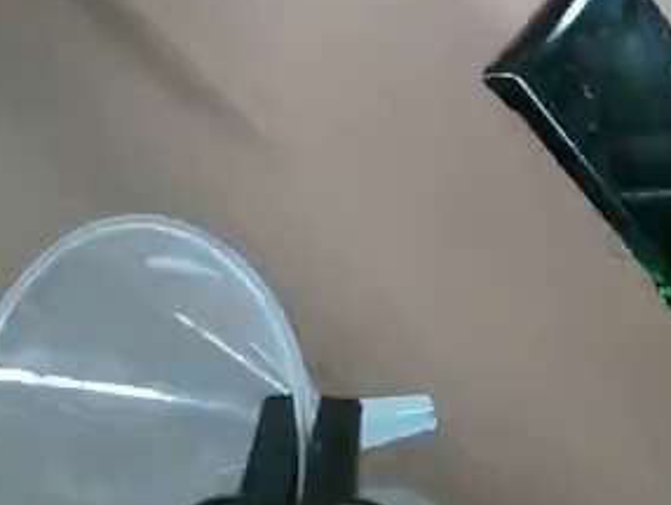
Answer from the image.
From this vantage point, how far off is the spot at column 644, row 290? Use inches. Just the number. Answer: 22.7
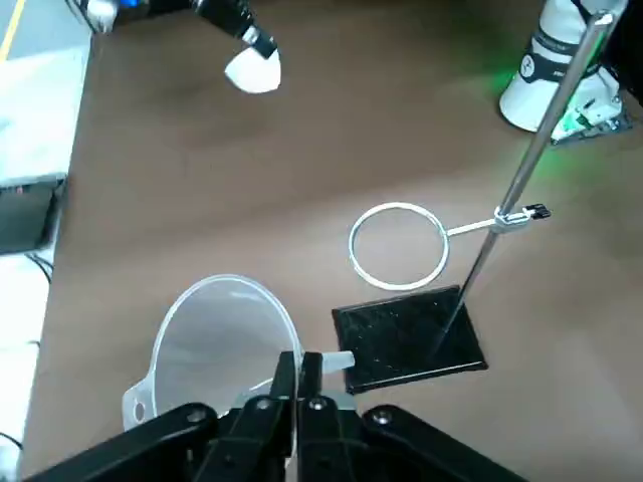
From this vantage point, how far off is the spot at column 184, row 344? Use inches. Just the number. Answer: 7.9
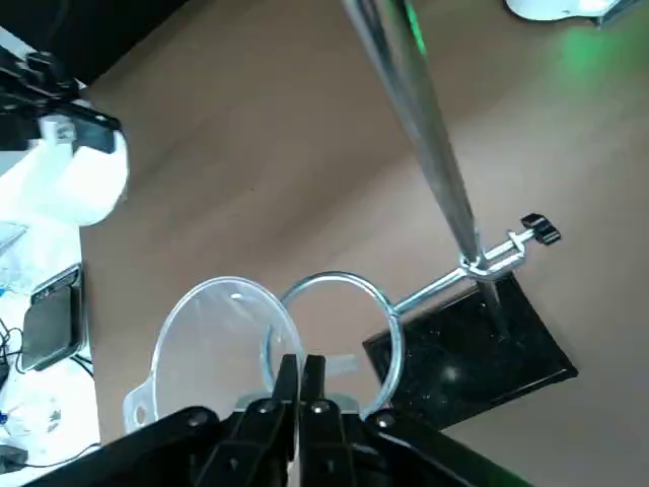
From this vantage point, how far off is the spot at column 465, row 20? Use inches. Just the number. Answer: 24.3
